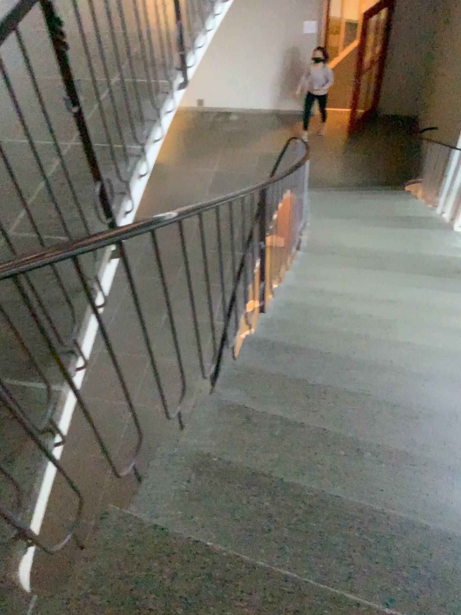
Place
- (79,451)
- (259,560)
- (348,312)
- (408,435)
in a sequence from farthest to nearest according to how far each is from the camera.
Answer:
1. (348,312)
2. (408,435)
3. (259,560)
4. (79,451)

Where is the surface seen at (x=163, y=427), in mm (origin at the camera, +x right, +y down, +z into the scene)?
(-222, 424, 1720)

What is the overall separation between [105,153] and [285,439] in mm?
1552

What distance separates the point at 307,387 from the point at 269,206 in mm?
1306

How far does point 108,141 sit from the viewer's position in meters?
2.50

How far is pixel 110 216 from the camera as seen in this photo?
2.10 metres

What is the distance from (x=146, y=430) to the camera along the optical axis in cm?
165

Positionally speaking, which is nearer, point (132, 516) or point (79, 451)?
point (79, 451)

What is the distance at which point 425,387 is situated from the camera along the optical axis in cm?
233

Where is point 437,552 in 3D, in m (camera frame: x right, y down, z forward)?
(0.57, 0.69, 1.41)

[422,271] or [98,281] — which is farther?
[422,271]

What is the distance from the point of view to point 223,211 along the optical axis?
2.02 meters

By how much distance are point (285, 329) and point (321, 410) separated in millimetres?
801

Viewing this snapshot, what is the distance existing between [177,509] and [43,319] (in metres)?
0.69

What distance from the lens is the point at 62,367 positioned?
4.58 feet

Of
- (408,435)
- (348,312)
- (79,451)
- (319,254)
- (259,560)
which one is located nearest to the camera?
(79,451)

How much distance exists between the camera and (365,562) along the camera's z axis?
1.39 metres

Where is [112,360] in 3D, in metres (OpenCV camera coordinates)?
(-0.32, 0.16, 1.41)

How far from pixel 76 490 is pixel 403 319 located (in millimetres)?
2409

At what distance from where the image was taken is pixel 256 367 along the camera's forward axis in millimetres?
2357

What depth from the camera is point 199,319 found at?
1.90 m

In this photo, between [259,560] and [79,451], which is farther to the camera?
[259,560]

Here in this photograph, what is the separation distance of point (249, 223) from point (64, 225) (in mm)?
887
